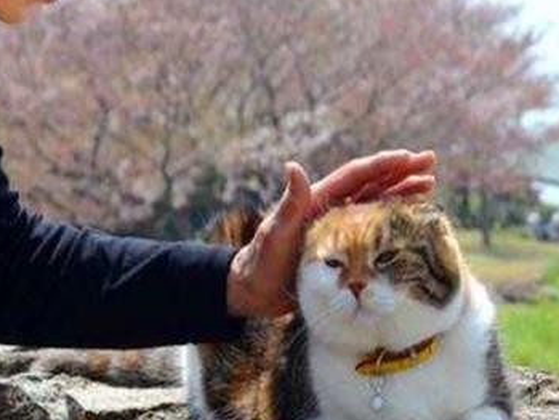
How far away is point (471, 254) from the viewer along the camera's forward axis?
19.1 m

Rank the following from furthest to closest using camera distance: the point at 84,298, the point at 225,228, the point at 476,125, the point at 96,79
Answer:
the point at 476,125 > the point at 96,79 > the point at 225,228 > the point at 84,298

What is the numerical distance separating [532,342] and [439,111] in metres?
11.2

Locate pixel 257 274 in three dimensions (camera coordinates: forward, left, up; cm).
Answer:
(245, 3, -9)

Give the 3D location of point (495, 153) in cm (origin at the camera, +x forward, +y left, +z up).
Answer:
(1980, -232, 61)

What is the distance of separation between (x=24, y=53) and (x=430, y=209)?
1379 centimetres

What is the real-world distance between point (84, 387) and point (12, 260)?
0.61 metres

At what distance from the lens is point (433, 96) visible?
58.9 feet

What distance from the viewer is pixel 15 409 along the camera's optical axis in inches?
114

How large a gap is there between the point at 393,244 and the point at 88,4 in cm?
1381

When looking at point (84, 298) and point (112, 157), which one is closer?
point (84, 298)

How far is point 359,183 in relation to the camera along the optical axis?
2.49 m

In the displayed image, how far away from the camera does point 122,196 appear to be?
52.1ft

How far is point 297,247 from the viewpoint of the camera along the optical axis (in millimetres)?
2446

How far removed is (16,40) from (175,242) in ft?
45.6

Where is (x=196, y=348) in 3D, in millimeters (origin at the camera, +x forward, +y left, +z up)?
(2778, 124, -207)

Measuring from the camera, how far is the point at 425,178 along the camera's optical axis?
98.3 inches

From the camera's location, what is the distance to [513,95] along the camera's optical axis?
64.6 ft

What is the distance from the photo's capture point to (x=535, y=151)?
20.9m

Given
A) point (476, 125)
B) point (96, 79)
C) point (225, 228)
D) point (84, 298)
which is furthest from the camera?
point (476, 125)

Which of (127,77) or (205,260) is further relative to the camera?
(127,77)

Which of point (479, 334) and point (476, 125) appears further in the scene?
point (476, 125)

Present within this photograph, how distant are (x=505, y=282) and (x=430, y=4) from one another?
540cm
